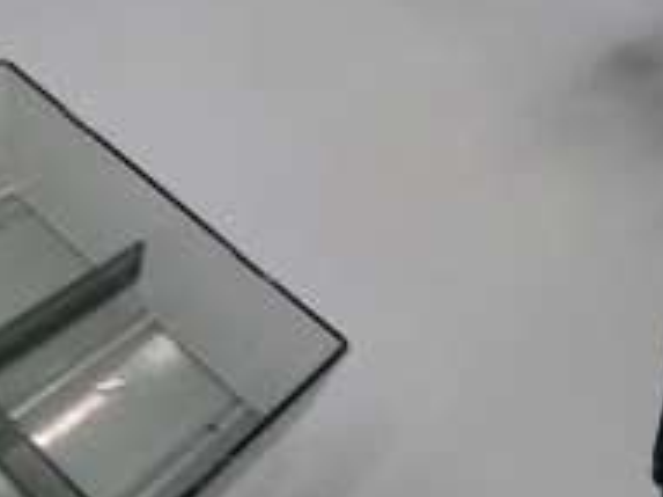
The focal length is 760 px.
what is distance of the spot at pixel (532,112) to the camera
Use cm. About 36.4 centimetres
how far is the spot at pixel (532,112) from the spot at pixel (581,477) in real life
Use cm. About 18.5 centimetres
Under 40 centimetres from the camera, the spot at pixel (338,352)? Yes
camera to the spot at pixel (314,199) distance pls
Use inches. About 10.8 inches
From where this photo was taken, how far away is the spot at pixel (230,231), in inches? About 9.9 inches
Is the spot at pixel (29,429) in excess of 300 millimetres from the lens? No
